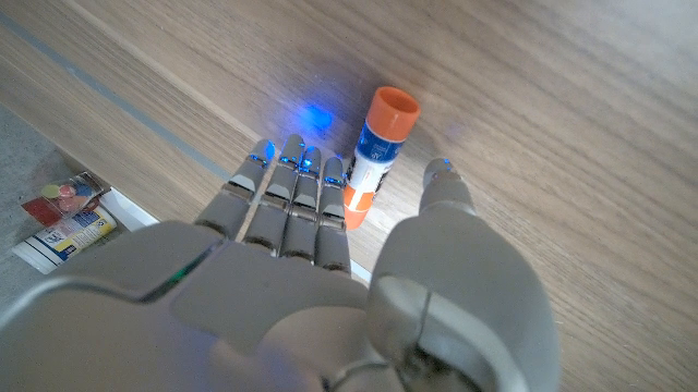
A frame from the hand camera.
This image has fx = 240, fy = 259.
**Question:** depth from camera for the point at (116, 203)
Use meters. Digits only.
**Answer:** 0.723

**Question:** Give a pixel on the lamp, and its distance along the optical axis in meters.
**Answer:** not in the image

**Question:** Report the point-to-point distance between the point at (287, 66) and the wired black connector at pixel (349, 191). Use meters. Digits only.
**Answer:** not found

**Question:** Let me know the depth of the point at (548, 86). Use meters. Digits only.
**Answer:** 0.116

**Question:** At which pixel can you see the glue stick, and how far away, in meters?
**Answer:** (378, 152), 0.144 m

